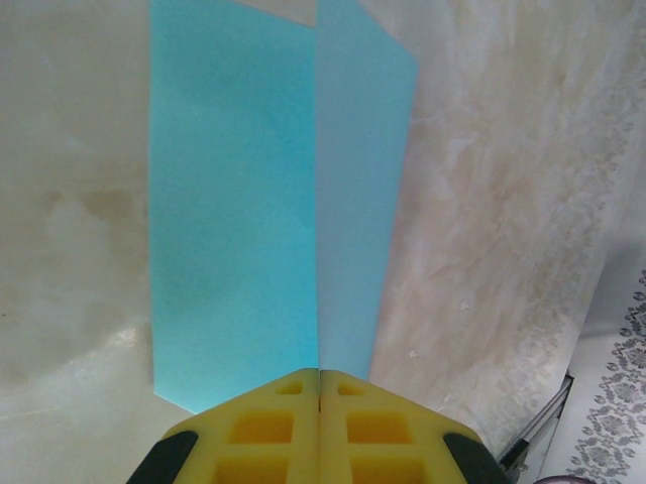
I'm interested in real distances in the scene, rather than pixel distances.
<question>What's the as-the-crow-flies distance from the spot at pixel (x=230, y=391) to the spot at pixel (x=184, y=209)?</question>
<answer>2.3 inches</answer>
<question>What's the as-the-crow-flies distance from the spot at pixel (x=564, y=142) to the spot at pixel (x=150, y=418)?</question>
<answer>12.2 inches</answer>
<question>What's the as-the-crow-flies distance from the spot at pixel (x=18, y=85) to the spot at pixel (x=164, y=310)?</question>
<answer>2.2 inches</answer>
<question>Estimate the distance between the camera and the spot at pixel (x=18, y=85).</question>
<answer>2.8 inches</answer>
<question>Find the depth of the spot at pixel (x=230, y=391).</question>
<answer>4.8 inches</answer>
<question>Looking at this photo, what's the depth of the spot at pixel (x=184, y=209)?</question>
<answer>3.8 inches</answer>
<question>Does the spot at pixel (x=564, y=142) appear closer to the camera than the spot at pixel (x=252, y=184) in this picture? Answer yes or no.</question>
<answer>no</answer>
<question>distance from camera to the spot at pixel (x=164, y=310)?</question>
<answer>4.0 inches</answer>
